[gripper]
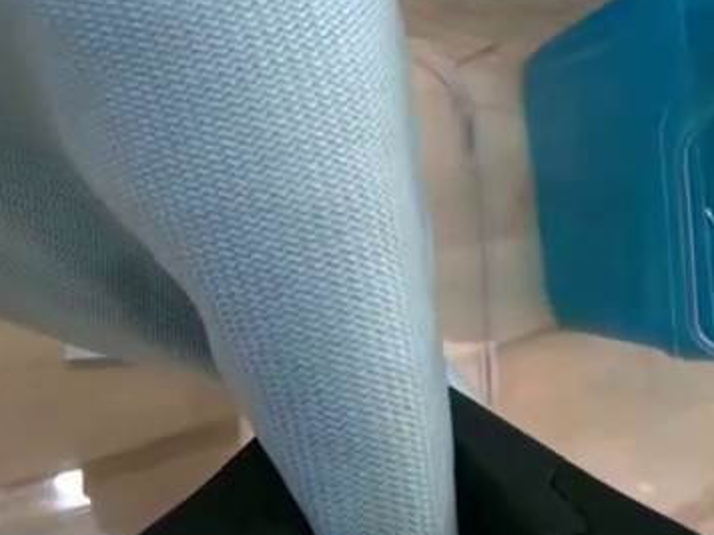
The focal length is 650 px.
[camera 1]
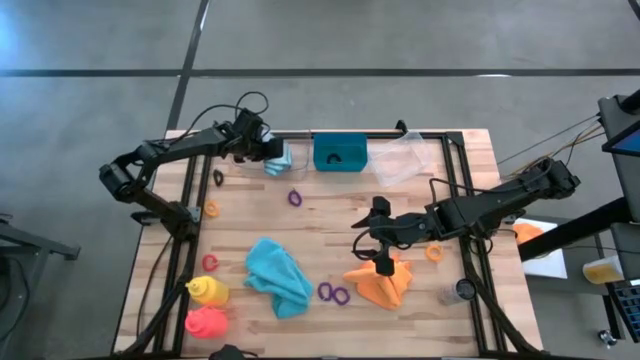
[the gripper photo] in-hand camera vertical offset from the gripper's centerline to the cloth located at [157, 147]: Up: 4.6 cm
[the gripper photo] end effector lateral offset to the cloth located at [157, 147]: Left: 2.7 cm
